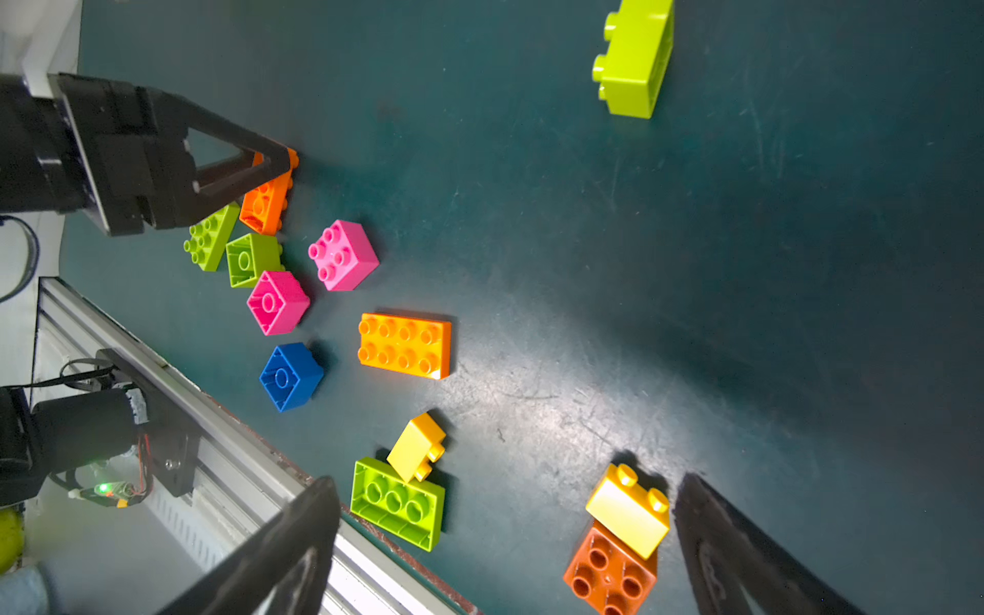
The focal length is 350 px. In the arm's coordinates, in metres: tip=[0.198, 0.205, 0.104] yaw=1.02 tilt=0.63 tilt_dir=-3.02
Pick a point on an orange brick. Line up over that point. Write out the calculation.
Orange brick: pixel (610, 577)
Going straight down, the gripper lands at: (579, 407)
Offset right in the image ≈ 0.018 m
Offset up in the image ≈ -0.065 m
Image right, in the arm's axes = (cos(yaw), sin(yaw)) = (cos(1.02), sin(1.02)) = (0.523, 0.852)
Image up, in the arm's axes = (-sin(yaw), cos(yaw)) = (-0.852, 0.523)
Move = offset right * image right + offset up * image up = 0.018 * (0.523, 0.852) + (-0.065) * (-0.852, 0.523) = (0.065, -0.019) m
Target = tip + move = (0.198, 0.205) + (0.065, -0.019) = (0.263, 0.186) m
Distance to move = sqrt(0.065^2 + (-0.019)^2) = 0.068 m
Lined up before the move (within 0.02 m)? 0.068 >= 0.02, so no
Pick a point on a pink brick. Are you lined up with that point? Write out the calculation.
Pink brick: pixel (343, 254)
Going straight down, the gripper lands at: (579, 407)
Offset right in the image ≈ -0.145 m
Offset up in the image ≈ 0.079 m
Image right, in the arm's axes = (cos(yaw), sin(yaw)) = (cos(1.02), sin(1.02)) = (0.523, 0.852)
Image up, in the arm's axes = (-sin(yaw), cos(yaw)) = (-0.852, 0.523)
Move = offset right * image right + offset up * image up = -0.145 * (0.523, 0.852) + 0.079 * (-0.852, 0.523) = (-0.143, -0.082) m
Target = tip + move = (0.198, 0.205) + (-0.143, -0.082) = (0.055, 0.123) m
Distance to move = sqrt((-0.143)^2 + (-0.082)^2) = 0.165 m
Lined up (within 0.02 m)? 0.165 >= 0.02, so no
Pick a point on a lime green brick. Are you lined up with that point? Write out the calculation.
Lime green brick: pixel (397, 505)
Going straight down, the gripper lands at: (579, 407)
Offset right in the image ≈ -0.115 m
Offset up in the image ≈ -0.071 m
Image right, in the arm's axes = (cos(yaw), sin(yaw)) = (cos(1.02), sin(1.02)) = (0.523, 0.852)
Image up, in the arm's axes = (-sin(yaw), cos(yaw)) = (-0.852, 0.523)
Move = offset right * image right + offset up * image up = -0.115 * (0.523, 0.852) + (-0.071) * (-0.852, 0.523) = (0.000, -0.135) m
Target = tip + move = (0.198, 0.205) + (0.000, -0.135) = (0.198, 0.070) m
Distance to move = sqrt(0.000^2 + (-0.135)^2) = 0.135 m
Lined up (within 0.02 m)? 0.135 >= 0.02, so no
